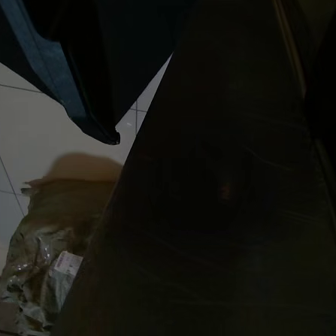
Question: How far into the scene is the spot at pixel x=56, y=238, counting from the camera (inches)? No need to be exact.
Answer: 36 in

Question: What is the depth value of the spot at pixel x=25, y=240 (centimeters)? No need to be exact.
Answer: 94 cm

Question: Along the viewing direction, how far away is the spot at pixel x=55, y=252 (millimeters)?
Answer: 913 mm

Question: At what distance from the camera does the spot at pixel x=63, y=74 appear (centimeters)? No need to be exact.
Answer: 7 cm

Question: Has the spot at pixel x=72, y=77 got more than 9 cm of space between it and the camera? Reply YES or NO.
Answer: NO

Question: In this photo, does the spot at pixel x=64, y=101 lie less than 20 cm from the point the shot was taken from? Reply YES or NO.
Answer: YES

